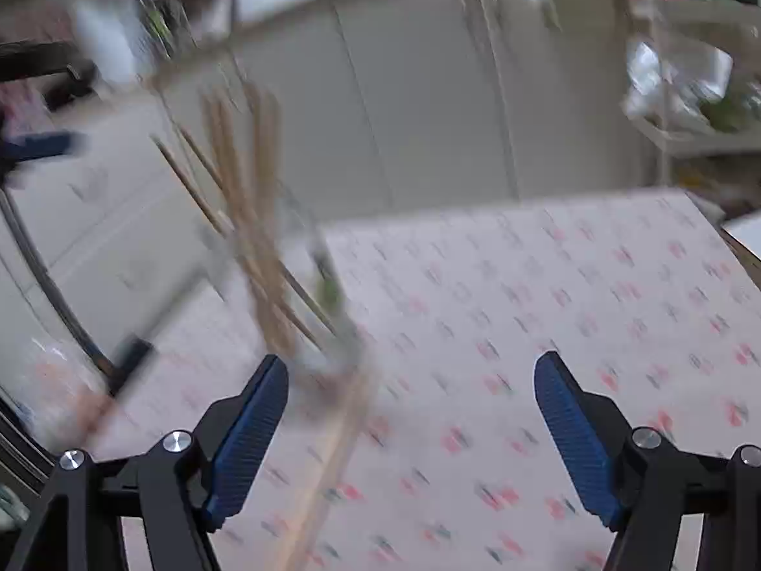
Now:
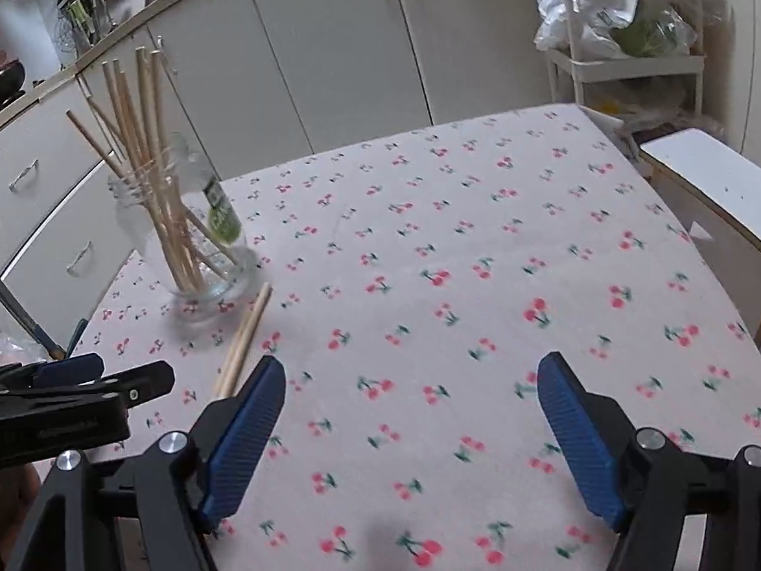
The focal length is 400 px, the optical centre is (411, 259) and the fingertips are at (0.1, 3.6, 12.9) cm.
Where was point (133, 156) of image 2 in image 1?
[230, 204]
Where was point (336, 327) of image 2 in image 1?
[455, 426]
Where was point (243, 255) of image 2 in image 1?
[346, 330]
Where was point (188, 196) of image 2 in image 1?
[290, 257]
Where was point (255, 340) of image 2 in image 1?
[360, 429]
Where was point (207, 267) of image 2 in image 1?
[302, 333]
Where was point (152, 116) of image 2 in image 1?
[253, 164]
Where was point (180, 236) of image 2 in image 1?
[274, 296]
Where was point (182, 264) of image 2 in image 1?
[274, 325]
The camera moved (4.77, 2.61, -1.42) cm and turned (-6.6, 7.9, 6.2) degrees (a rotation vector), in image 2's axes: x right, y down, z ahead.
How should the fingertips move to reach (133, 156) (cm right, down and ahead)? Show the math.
In image 1: (230, 204)
Lens distortion: too large to triangulate
Depth by eye ≈ 22.1 cm
Right of the camera ≈ -19.3 cm
Down from the camera ≈ -7.1 cm
Offset = (right, down, depth) - fingertips = (-19.3, -7.1, 22.1) - (0.1, 3.6, 12.9) = (-19.4, -10.7, 9.2) cm
Between the fingers? no
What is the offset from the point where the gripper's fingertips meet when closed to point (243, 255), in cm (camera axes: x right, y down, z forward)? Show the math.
In image 1: (346, 330)
Lens distortion: too large to triangulate
Depth by eye ≈ 29.6 cm
Right of the camera ≈ -13.3 cm
Down from the camera ≈ -0.2 cm
Offset = (right, down, depth) - fingertips = (-13.3, -0.2, 29.6) - (0.1, 3.6, 12.9) = (-13.4, -3.8, 16.7) cm
Between the fingers? no
